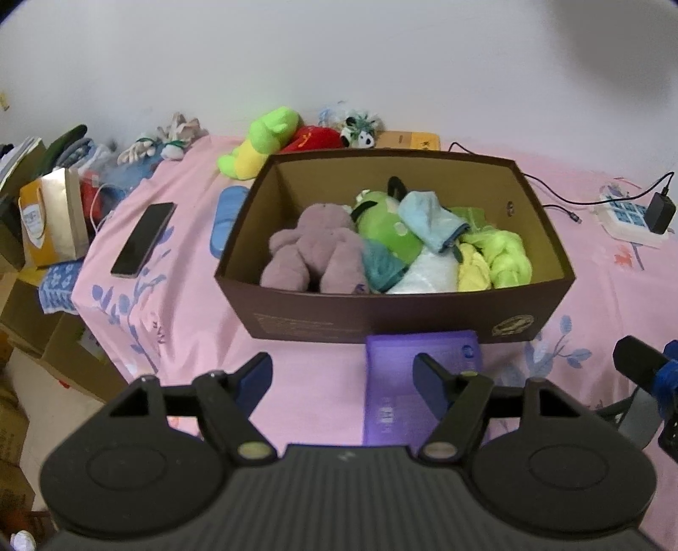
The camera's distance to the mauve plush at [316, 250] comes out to 28.3 cm.
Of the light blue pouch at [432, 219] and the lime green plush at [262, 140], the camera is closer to the light blue pouch.
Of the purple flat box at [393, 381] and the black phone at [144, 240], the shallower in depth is the purple flat box.
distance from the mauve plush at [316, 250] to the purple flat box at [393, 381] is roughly 13.2 cm
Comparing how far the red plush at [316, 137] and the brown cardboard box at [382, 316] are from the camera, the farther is the red plush.
